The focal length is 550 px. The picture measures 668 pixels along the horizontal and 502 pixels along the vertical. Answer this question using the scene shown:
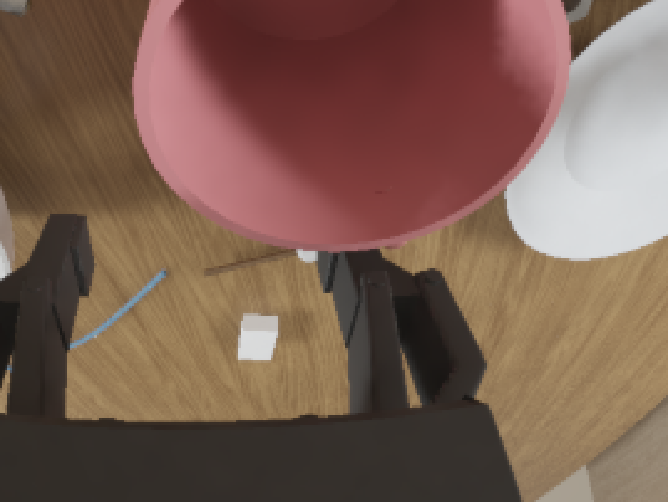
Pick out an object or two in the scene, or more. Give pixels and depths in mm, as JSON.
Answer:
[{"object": "block", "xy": [257, 336], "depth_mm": 340}, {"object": "mug", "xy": [341, 41], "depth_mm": 185}, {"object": "plate", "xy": [654, 123], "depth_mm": 245}]

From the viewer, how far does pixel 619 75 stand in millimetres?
219

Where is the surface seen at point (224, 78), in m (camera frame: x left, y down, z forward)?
(0.031, -0.049, 0.150)

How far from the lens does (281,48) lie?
0.180m

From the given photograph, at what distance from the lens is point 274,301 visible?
332 millimetres

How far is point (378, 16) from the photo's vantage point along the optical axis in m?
0.183

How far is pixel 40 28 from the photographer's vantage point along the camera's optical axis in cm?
16.9

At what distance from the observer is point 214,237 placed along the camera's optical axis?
27.6 centimetres

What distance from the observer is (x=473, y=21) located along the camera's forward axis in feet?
0.450

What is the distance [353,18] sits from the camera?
0.183m
